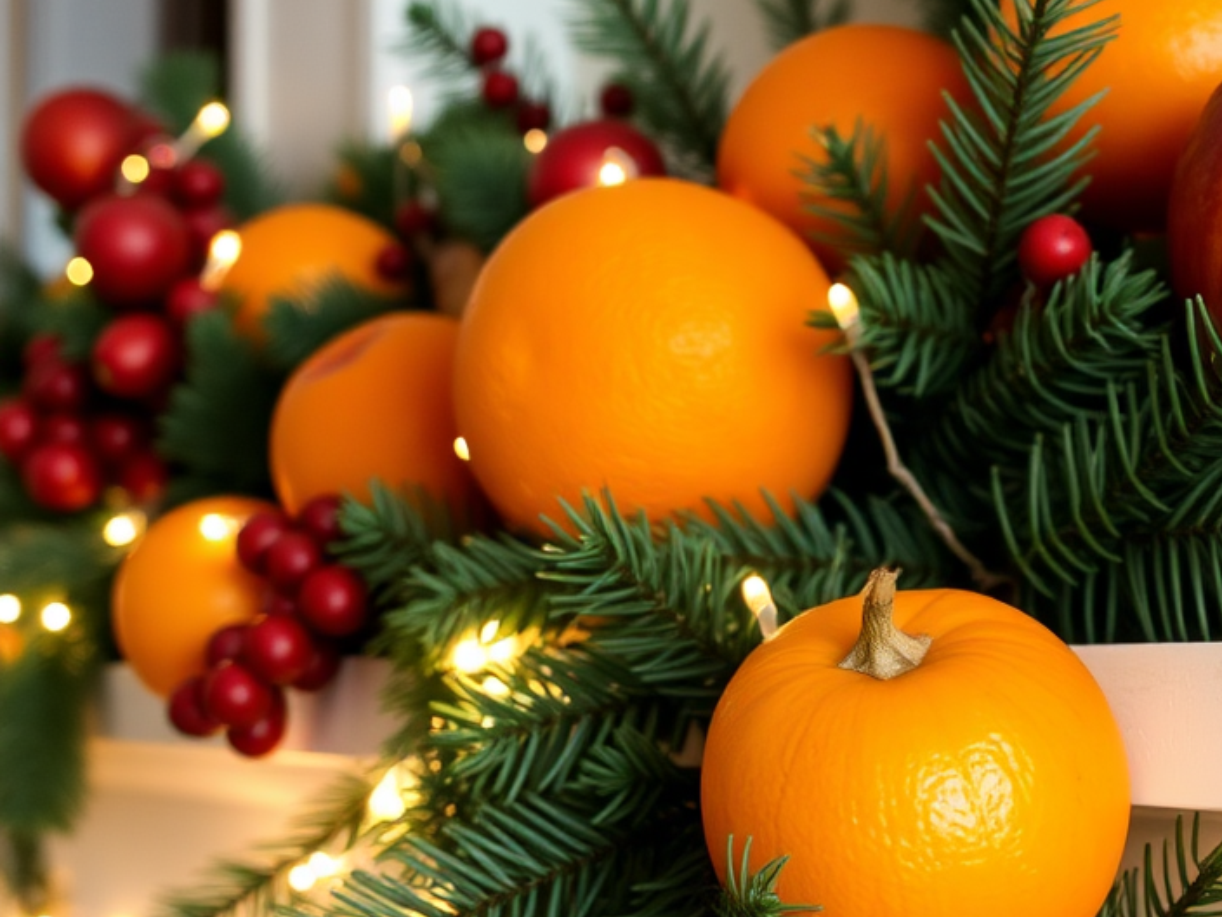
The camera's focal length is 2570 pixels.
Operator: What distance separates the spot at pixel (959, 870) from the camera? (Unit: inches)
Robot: That's 14.9 inches.
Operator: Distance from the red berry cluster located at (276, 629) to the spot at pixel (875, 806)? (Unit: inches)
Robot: Somewhere around 9.7 inches.
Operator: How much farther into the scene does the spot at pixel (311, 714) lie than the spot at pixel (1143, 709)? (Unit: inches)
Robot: By about 7.7 inches.
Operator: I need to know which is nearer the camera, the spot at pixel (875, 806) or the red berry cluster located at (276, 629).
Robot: The spot at pixel (875, 806) is nearer the lens.
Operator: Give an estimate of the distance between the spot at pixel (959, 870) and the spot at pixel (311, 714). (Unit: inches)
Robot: They're about 10.9 inches apart.
